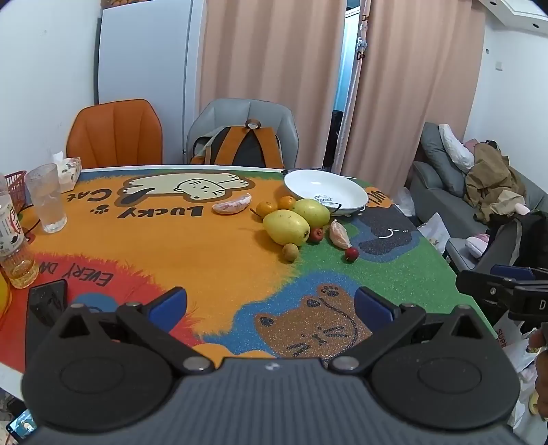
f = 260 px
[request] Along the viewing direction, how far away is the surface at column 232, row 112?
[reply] Roughly 102.0 centimetres.
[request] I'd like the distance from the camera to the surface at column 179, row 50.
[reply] Roughly 93.8 centimetres.
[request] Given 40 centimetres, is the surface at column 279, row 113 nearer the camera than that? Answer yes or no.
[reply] No.
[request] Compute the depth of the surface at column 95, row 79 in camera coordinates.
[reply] Roughly 89.9 centimetres.
